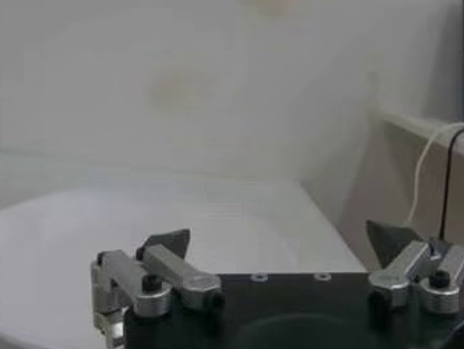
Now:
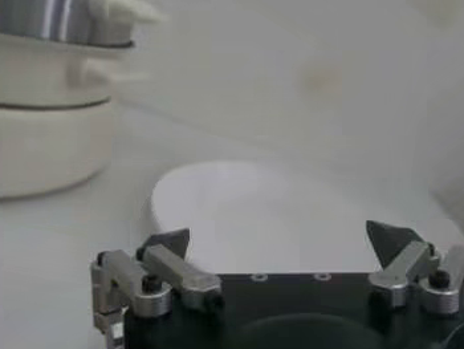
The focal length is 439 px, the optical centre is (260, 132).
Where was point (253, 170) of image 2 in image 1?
[96, 196]
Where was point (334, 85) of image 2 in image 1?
[184, 92]
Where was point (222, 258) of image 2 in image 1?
[41, 304]
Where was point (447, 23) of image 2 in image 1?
[281, 17]
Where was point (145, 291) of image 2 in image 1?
on the gripper
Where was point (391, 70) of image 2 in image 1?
[237, 70]
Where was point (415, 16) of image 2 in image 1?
[250, 14]
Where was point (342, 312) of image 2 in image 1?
on the gripper
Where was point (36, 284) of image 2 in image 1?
out of view
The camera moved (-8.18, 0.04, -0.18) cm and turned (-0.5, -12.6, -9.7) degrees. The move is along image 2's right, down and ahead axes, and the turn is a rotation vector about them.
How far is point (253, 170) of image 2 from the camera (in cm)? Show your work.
Same point in image 1: (96, 196)
Lens distortion: small
With the camera's turn undone = (96, 196) rotated by (0.5, 12.6, 9.7) degrees = (191, 170)
Disparity in x = 191 - 253 = -62 px
Pixels from centre = 191 - 260 = -69 px
Depth = (focal length · move right - pixels from centre · move ahead) / disparity = (439 · (-8.18) - (-69) · (-0.18)) / (-62) = (-3591.02 - 12.42) / (-62) = -3603.44 / (-62) = 58.1 cm
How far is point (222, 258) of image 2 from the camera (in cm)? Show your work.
Same point in image 1: (41, 304)
Lens distortion: small
With the camera's turn undone = (41, 304) rotated by (0.5, 12.6, 9.7) degrees = (129, 257)
Disparity in x = 129 - 222 = -93 px
Pixels from centre = 129 - 260 = -131 px
Depth = (focal length · move right - pixels from centre · move ahead) / disparity = (439 · (-8.18) - (-131) · (-0.18)) / (-93) = (-3591.02 - 23.58) / (-93) = -3614.6 / (-93) = 38.9 cm
